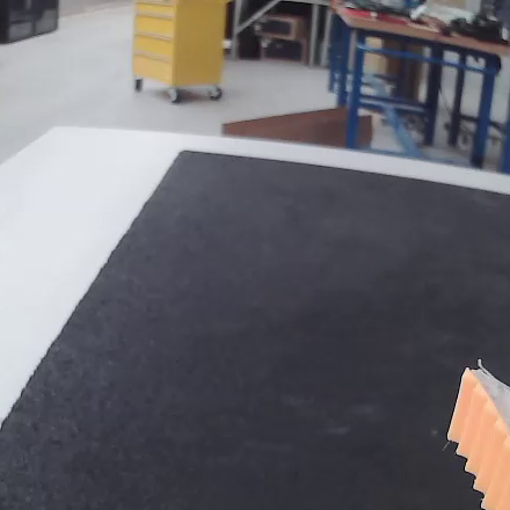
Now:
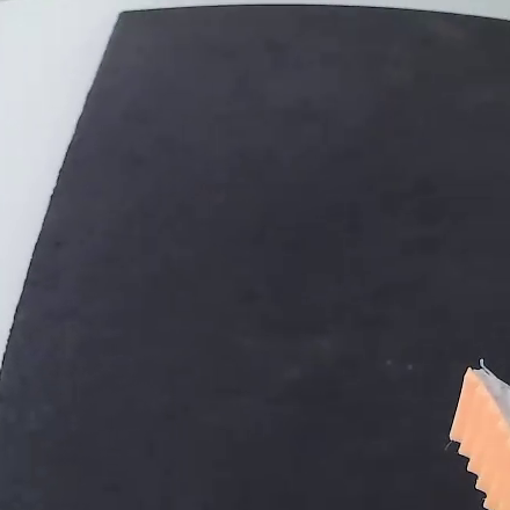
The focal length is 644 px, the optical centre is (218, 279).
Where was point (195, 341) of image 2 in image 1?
[236, 394]
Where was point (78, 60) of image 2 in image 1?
[138, 179]
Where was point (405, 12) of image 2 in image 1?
[449, 186]
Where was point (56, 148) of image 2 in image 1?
[110, 236]
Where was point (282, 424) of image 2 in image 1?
[323, 472]
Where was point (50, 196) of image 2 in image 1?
[100, 268]
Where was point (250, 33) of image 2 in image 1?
[305, 183]
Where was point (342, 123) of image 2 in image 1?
[388, 256]
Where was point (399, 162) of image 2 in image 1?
[441, 289]
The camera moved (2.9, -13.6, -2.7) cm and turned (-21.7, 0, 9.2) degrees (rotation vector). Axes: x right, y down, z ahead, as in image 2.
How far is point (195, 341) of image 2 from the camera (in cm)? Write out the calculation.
Match in image 1: (236, 394)
Lens distortion: small
Corrected for the turn = (236, 394) rotated by (21.7, 0, -9.2) degrees = (235, 144)
Shift in y = 144 - 341 = -197 px
Pixels from centre = 144 - 279 = -135 px
Depth = (focal length · move down - pixels from centre · move ahead) / shift = (644 · (-13.6) - (-135) · (-2.7)) / (-197) = (-8758.4 - 364.5) / (-197) = -9122.9 / (-197) = 46.3 cm
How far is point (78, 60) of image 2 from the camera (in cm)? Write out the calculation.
Match in image 1: (138, 179)
Lens distortion: too large to triangulate
Depth ≈ 77.3 cm
